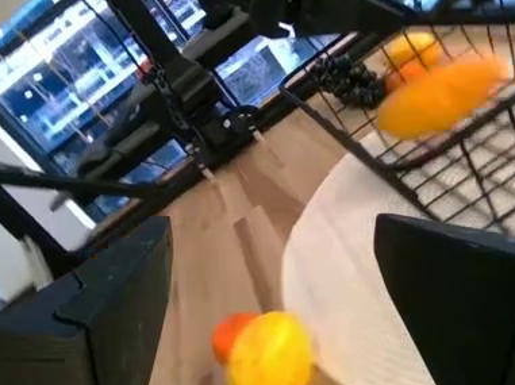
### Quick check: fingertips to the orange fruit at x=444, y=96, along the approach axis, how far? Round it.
around 28 cm

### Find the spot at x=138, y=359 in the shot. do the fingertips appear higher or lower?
higher

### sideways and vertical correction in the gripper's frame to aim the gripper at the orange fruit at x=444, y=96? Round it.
right 17 cm, then down 3 cm

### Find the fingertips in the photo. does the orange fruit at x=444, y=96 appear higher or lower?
higher

